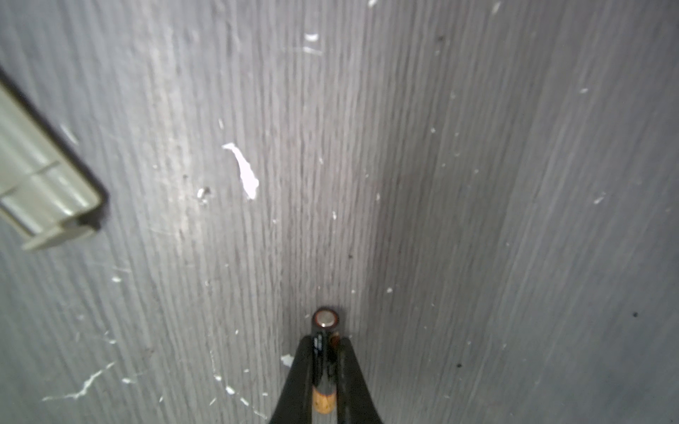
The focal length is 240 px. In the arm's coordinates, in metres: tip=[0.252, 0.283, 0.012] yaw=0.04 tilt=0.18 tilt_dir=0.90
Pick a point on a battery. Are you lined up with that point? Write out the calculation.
Battery: pixel (325, 319)
Where the gripper would land: (321, 350)
Offset right in the picture ≈ 0.002 m
Offset up in the picture ≈ 0.016 m
Picture right, in the arm's axes = (cos(yaw), sin(yaw)) = (cos(0.04), sin(0.04)) = (0.999, 0.040)
Picture up, in the arm's axes = (-sin(yaw), cos(yaw)) = (-0.040, 0.999)
Move = offset right × picture right + offset up × picture up = 0.002 × (0.999, 0.040) + 0.016 × (-0.040, 0.999) = (0.001, 0.016) m
Goal = tip + move = (0.252, 0.283) + (0.001, 0.016) = (0.253, 0.299) m
Distance to move = √(0.001² + 0.016²) = 0.016 m
Lined up (within 0.02 m)? 0.016 < 0.02, so yes
